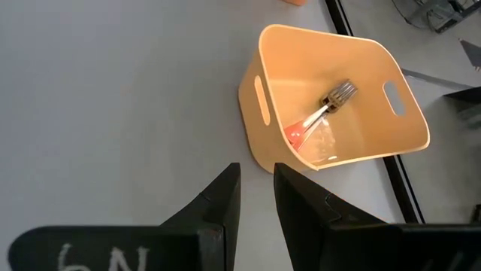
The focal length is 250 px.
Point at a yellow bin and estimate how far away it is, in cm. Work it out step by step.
Location: (306, 59)
Endpoints: (317, 32), (343, 163)
Size in the image = sqrt((343 - 317)^2 + (163 - 32)^2) = 134 px
True size ≈ 16.1 cm
Depth = focal length * true size / size in the image = 250 * 16.1 / 134 = 30.0 cm
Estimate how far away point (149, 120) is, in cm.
23.5
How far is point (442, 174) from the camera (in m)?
1.838
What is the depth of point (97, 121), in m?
0.215
